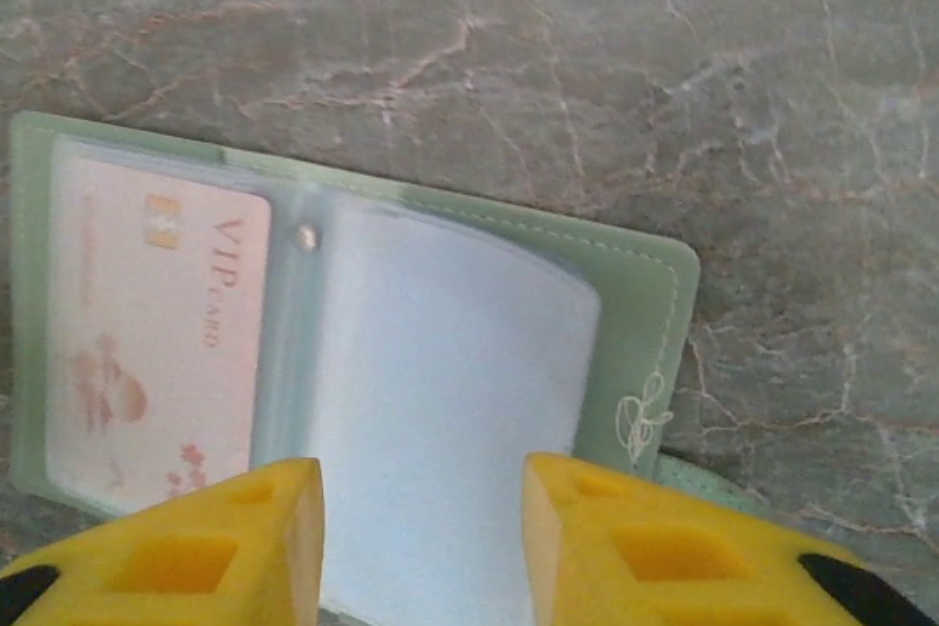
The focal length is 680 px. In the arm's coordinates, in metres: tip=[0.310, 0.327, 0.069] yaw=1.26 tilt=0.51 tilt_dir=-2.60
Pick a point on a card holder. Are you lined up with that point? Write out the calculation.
Card holder: at (637, 341)
Where the gripper would land: (509, 379)
Gap right in the picture ≈ 0.024 m
Gap up in the picture ≈ 0.010 m
Picture right, in the arm's axes = (cos(yaw), sin(yaw)) = (cos(1.26), sin(1.26)) = (0.306, 0.952)
Picture up, in the arm's axes = (-sin(yaw), cos(yaw)) = (-0.952, 0.306)
Move = gap right × picture right + gap up × picture up = 0.024 × (0.306, 0.952) + 0.010 × (-0.952, 0.306) = (-0.002, 0.026) m
New position = tip + move = (0.310, 0.327) + (-0.002, 0.026) = (0.308, 0.353) m
Distance to move = √((-0.002)² + 0.026²) = 0.026 m
Lined up (within 0.02 m)? 0.026 ≥ 0.02, so no
